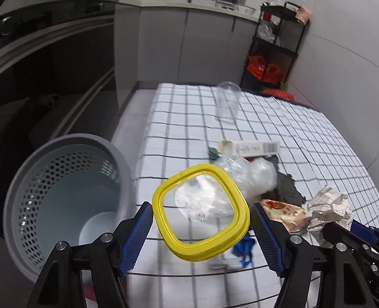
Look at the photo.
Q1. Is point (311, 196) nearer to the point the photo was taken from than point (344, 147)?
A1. yes

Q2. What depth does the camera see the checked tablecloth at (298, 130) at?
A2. 16.5 inches

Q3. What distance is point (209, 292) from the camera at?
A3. 5.8 inches

